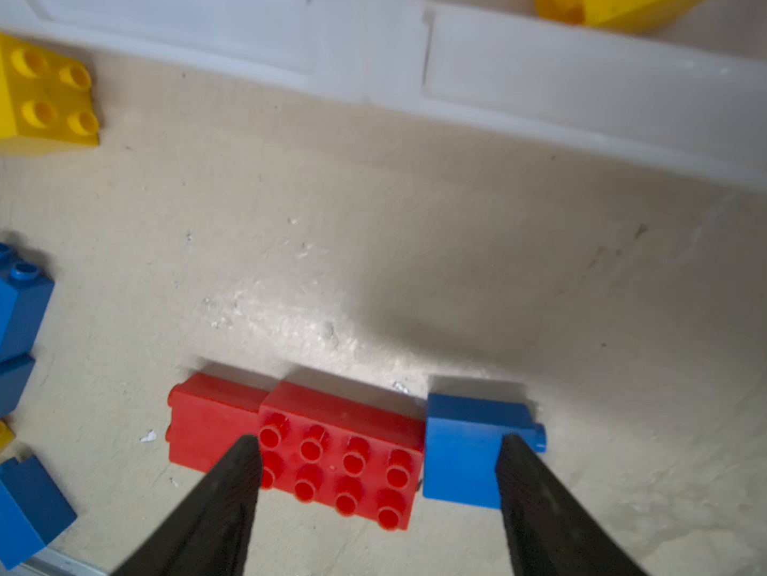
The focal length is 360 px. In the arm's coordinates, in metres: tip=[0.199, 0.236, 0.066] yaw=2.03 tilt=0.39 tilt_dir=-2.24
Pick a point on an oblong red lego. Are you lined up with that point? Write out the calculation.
Oblong red lego: pixel (344, 455)
Going straight down, the gripper lands at: (398, 370)
Offset right in the picture ~ -0.018 m
Offset up in the picture ~ -0.022 m
Picture right, in the arm's axes = (cos(yaw), sin(yaw)) = (cos(2.03), sin(2.03)) = (-0.443, 0.896)
Picture up, in the arm's axes = (-sin(yaw), cos(yaw)) = (-0.896, -0.443)
Move = offset right * picture right + offset up * picture up = -0.018 * (-0.443, 0.896) + (-0.022) * (-0.896, -0.443) = (0.028, -0.006) m
Goal = tip + move = (0.199, 0.236) + (0.028, -0.006) = (0.227, 0.230) m
Length of the move = sqrt(0.028**2 + (-0.006)**2) = 0.029 m
Lined up (within 0.02 m)? 0.029 >= 0.02, so no
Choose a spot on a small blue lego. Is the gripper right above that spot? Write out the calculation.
Small blue lego: pixel (463, 455)
Going straight down, the gripper lands at: (398, 370)
Offset right in the picture ~ 0.025 m
Offset up in the picture ~ -0.022 m
Picture right, in the arm's axes = (cos(yaw), sin(yaw)) = (cos(2.03), sin(2.03)) = (-0.443, 0.896)
Picture up, in the arm's axes = (-sin(yaw), cos(yaw)) = (-0.896, -0.443)
Move = offset right * picture right + offset up * picture up = 0.025 * (-0.443, 0.896) + (-0.022) * (-0.896, -0.443) = (0.009, 0.032) m
Goal = tip + move = (0.199, 0.236) + (0.009, 0.032) = (0.208, 0.268) m
Length of the move = sqrt(0.009**2 + 0.032**2) = 0.033 m
Lined up (within 0.02 m)? 0.033 >= 0.02, so no
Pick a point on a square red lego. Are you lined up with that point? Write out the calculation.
Square red lego: pixel (210, 421)
Going straight down, the gripper lands at: (398, 370)
Offset right in the picture ~ -0.075 m
Offset up in the picture ~ -0.019 m
Picture right, in the arm's axes = (cos(yaw), sin(yaw)) = (cos(2.03), sin(2.03)) = (-0.443, 0.896)
Picture up, in the arm's axes = (-sin(yaw), cos(yaw)) = (-0.896, -0.443)
Move = offset right * picture right + offset up * picture up = -0.075 * (-0.443, 0.896) + (-0.019) * (-0.896, -0.443) = (0.050, -0.059) m
Goal = tip + move = (0.199, 0.236) + (0.050, -0.059) = (0.249, 0.177) m
Length of the move = sqrt(0.050**2 + (-0.059)**2) = 0.077 m
Lined up (within 0.02 m)? 0.077 >= 0.02, so no
